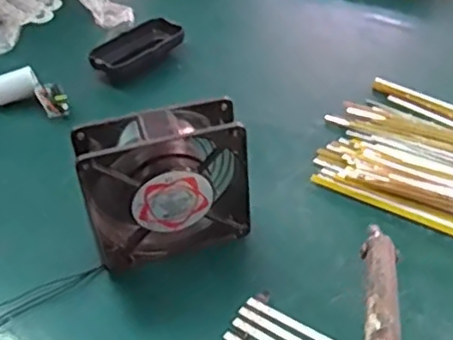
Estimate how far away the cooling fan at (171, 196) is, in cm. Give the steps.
Edge pixels: (83, 200), (247, 156)
True span ~ 13.2 cm
Span in pixels = sqrt((247 - 83)**2 + (200 - 156)**2) = 170 px
Focal length ~ 620 px
Distance from the camera = focal length * true span / span in pixels = 620 * 13.2 / 170 = 48.1 cm
